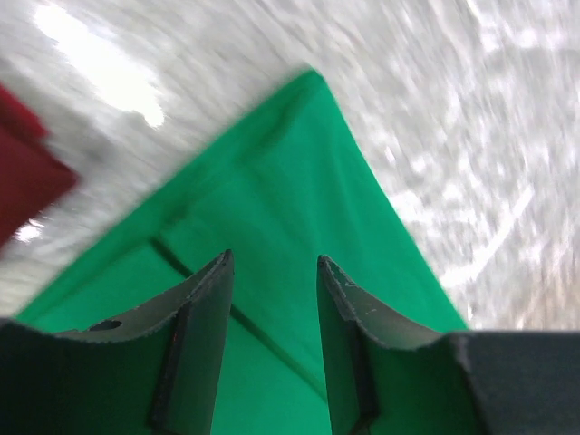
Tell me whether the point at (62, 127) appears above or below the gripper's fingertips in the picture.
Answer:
above
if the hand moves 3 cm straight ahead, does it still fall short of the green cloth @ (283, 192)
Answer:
yes
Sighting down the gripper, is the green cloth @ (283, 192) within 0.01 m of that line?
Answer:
no
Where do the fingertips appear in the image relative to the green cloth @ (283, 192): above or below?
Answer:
below
